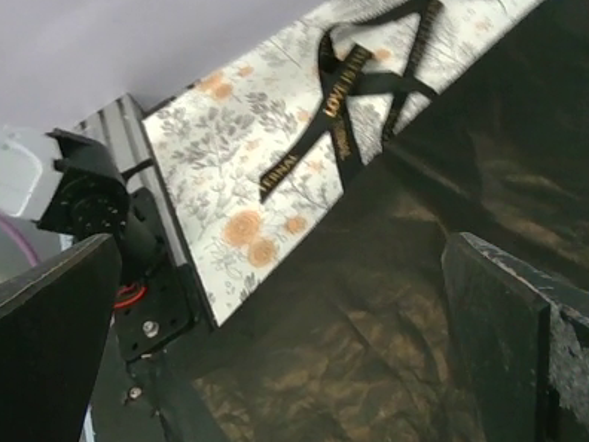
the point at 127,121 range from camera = 74.1 centimeters
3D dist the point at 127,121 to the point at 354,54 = 31.8 centimeters
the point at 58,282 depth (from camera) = 11.2 centimeters
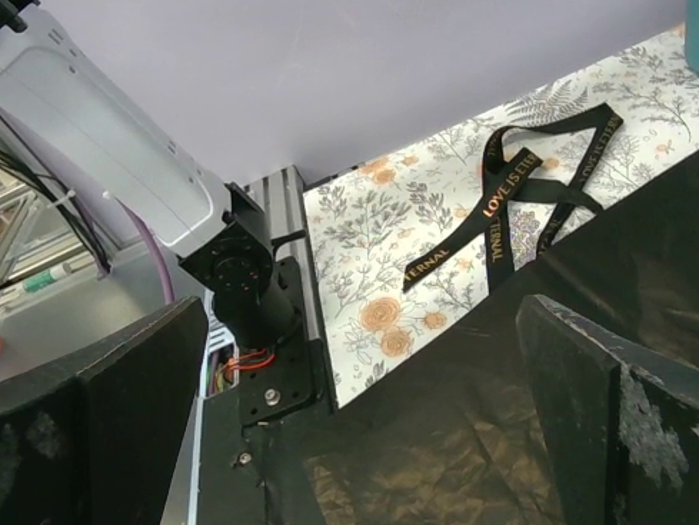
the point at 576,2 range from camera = 69.6 centimeters
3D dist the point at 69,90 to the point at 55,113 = 1.9 centimeters
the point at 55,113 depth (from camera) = 36.4 centimeters
